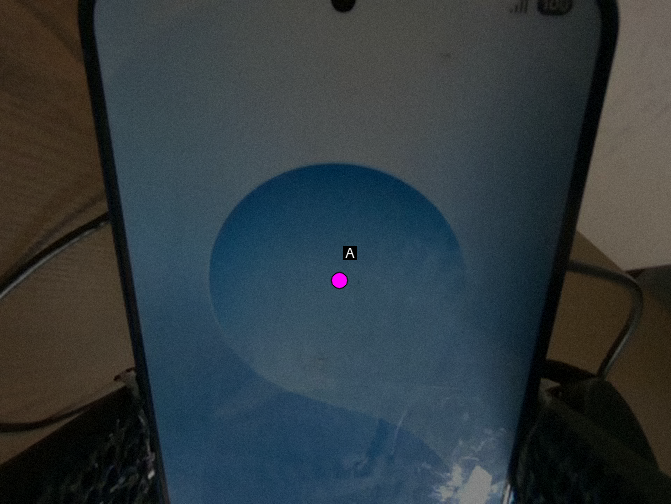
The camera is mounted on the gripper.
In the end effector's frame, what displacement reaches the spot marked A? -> 0.1 cm to the right, 3.3 cm up, 0.2 cm back
